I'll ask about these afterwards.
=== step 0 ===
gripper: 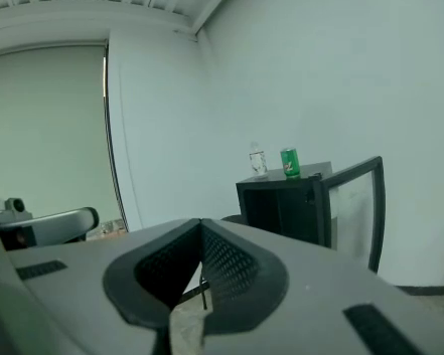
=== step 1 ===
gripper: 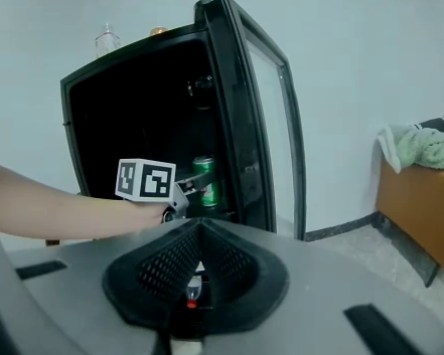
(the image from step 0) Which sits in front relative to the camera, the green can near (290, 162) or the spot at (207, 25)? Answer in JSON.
{"value": "green can near (290, 162)"}
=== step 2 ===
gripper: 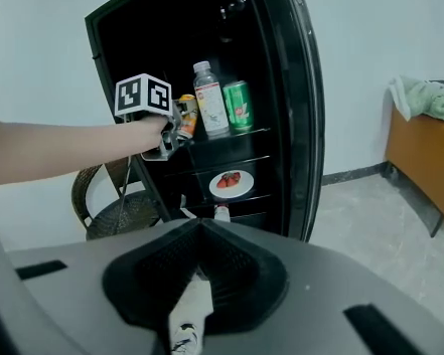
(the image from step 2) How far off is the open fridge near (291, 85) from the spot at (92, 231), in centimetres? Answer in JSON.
{"value_cm": 91.4}
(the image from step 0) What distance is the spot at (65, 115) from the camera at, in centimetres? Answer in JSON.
{"value_cm": 80.3}
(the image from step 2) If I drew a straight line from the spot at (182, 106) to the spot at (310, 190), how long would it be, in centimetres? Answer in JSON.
{"value_cm": 33.7}
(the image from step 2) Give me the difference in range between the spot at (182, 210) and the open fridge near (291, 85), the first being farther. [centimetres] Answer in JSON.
{"value_cm": 28.0}
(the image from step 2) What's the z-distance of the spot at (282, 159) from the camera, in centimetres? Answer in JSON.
{"value_cm": 32.4}
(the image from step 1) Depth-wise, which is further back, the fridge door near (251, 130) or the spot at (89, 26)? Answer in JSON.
{"value": "spot at (89, 26)"}
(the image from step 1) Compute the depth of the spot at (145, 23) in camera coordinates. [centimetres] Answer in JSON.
{"value_cm": 55.0}
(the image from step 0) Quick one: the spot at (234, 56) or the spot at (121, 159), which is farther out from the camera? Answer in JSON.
{"value": "spot at (234, 56)"}
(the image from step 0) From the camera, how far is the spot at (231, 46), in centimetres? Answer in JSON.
{"value_cm": 115.5}
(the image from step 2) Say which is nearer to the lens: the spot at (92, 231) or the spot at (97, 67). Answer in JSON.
{"value": "spot at (97, 67)"}
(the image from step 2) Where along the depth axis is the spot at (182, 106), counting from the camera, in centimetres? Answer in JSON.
{"value_cm": 31.2}
